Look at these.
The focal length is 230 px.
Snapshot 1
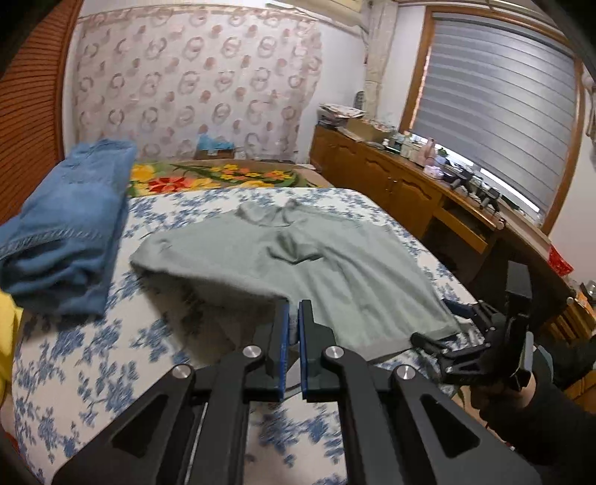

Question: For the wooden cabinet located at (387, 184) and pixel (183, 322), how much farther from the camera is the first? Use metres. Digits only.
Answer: 1.308

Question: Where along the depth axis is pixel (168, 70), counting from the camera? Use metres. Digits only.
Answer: 1.215

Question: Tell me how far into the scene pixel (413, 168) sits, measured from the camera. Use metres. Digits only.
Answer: 1.360

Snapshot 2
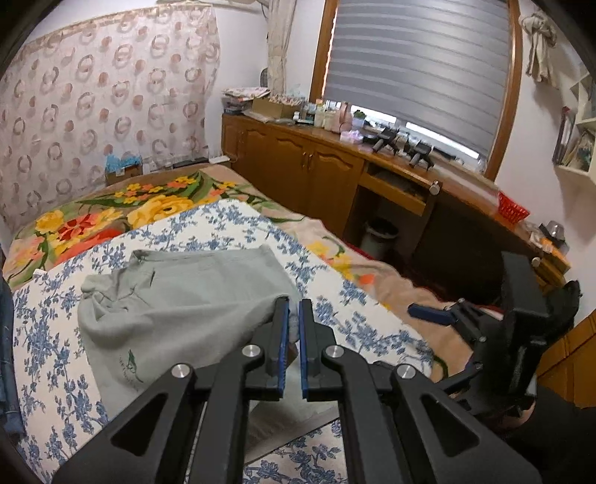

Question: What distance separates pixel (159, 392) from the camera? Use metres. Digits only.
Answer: 0.049

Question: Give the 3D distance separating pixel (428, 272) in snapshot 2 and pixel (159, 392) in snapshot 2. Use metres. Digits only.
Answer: 0.886

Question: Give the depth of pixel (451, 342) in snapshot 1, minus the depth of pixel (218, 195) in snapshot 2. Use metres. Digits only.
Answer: -0.782

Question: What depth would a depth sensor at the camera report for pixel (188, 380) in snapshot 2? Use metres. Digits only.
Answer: 0.056

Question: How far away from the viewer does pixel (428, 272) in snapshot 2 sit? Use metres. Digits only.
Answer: 0.752

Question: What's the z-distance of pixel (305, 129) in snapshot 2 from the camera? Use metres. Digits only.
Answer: 1.451

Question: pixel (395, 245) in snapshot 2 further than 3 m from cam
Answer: No.

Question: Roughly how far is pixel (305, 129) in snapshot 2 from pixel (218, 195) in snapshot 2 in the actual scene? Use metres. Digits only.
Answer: 0.842

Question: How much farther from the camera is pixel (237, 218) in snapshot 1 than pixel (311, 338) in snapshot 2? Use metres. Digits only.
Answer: 0.269

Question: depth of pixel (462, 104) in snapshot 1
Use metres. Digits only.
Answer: 1.162

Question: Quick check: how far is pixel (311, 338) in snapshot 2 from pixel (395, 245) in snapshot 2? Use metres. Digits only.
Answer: 1.571

